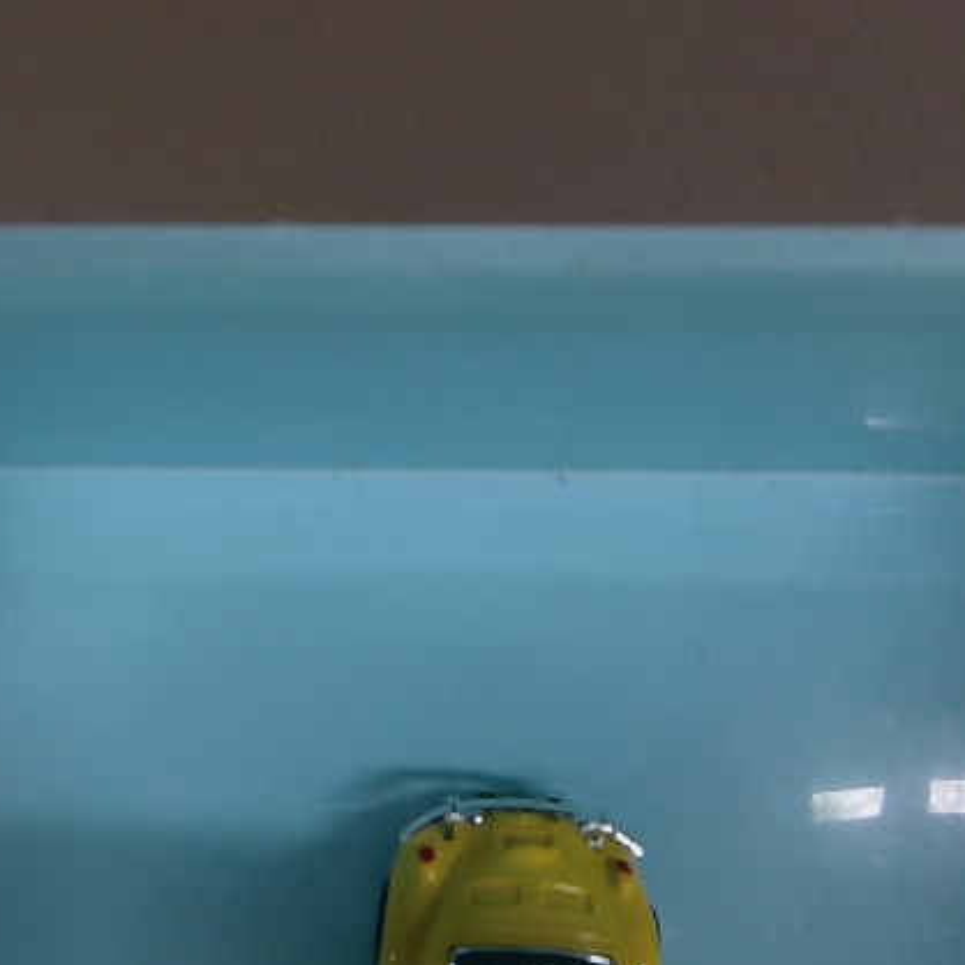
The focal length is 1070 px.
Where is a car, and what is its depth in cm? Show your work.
Location: (520, 933)
Edges: (377, 952), (659, 952)
Span in the image = 659 − 377 = 282 px
Actual span ≈ 4.4 cm
Distance = focal length × actual span ÷ span in the image = 1070 × 4.4 ÷ 282 = 16.7 cm
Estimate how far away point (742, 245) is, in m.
0.102
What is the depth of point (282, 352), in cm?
13.2
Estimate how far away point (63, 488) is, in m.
0.200
